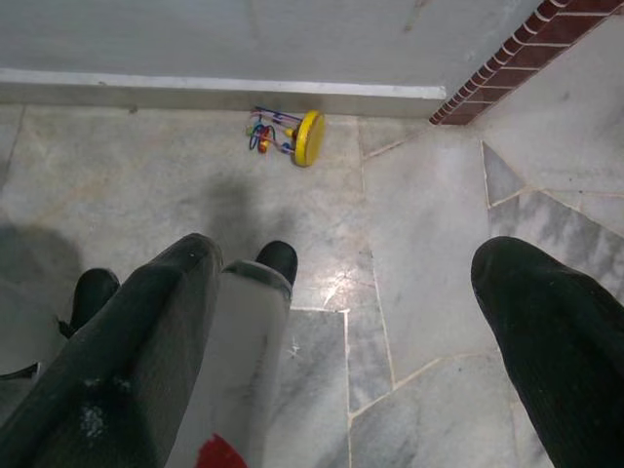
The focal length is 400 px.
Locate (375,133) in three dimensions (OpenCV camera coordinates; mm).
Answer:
(109, -164, 667)

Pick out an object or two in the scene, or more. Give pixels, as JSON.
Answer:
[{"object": "yellow-based bead toy", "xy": [292, 136]}]

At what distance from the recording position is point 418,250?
0.660 meters

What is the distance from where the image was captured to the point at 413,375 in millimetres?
647

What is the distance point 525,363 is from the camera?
0.256 feet

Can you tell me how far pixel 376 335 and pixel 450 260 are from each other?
176 millimetres

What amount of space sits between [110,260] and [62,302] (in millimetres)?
100

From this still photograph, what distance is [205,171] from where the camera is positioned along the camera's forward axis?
654 mm

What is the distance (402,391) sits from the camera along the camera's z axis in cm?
64.5

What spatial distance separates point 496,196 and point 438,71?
25.6 cm

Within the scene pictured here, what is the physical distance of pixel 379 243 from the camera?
2.160 feet

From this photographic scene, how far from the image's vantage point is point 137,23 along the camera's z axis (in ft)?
1.425

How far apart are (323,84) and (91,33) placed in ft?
0.973

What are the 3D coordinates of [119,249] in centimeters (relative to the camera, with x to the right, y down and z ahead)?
(-31.1, 3.0, 64.5)

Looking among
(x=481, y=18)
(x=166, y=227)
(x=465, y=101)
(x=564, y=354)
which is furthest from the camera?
(x=166, y=227)

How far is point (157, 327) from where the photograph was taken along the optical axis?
0.063 meters

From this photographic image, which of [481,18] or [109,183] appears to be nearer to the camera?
[481,18]

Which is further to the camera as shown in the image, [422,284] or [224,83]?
[422,284]
